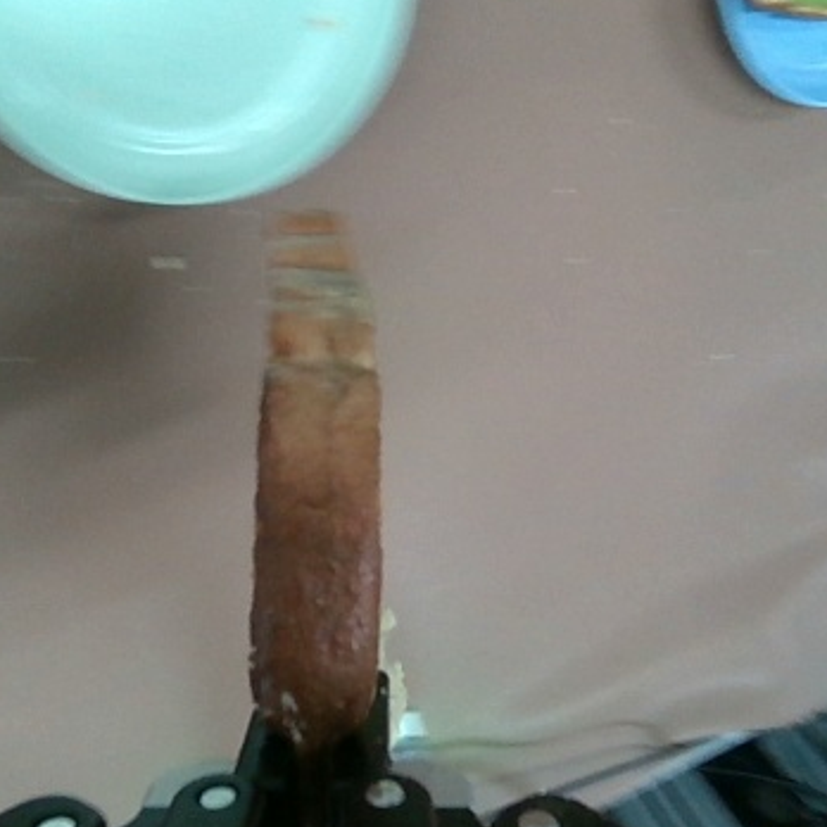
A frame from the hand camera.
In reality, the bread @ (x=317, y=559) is 1.7 cm wide.
